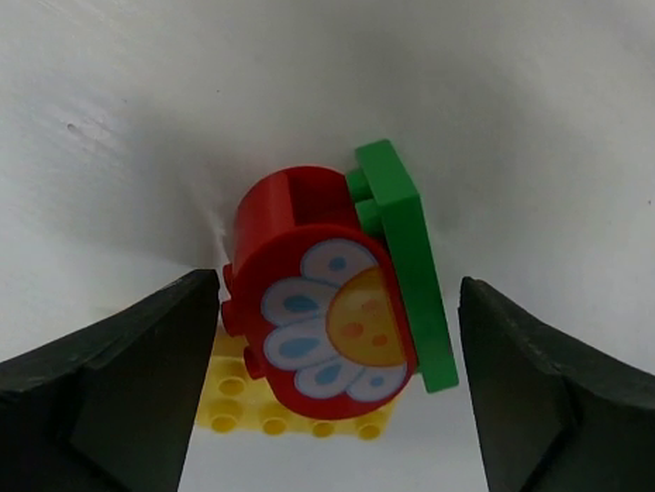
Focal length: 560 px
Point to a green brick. column 400, row 254
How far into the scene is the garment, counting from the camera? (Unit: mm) Not in the image
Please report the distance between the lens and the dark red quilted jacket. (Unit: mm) Not in this picture
